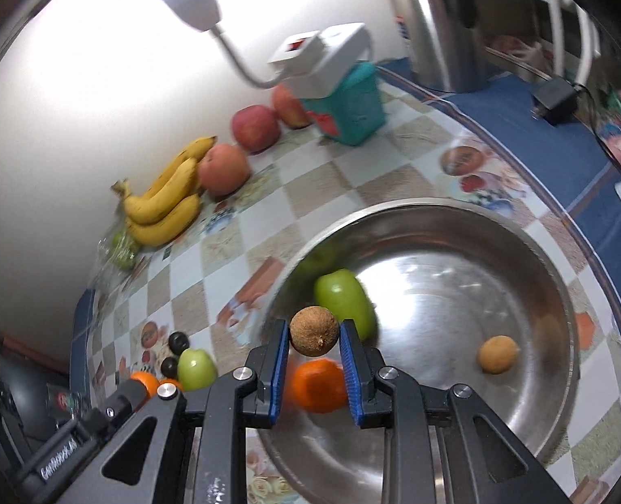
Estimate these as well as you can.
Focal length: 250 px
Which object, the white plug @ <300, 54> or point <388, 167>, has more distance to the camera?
point <388, 167>
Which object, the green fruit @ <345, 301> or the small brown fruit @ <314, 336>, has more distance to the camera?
green fruit
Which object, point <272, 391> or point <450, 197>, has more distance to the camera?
point <450, 197>
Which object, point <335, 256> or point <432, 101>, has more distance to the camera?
point <432, 101>
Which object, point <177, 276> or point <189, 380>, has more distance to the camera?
point <177, 276>
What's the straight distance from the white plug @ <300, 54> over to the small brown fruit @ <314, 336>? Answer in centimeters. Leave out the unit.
21.0
